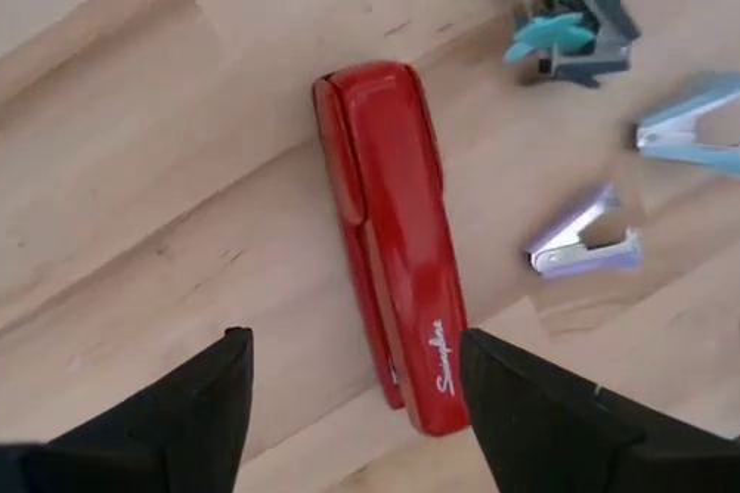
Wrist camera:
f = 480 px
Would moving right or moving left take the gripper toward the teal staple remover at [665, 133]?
Right.
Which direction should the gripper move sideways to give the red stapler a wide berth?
Left.
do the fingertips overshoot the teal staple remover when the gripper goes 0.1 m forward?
No.
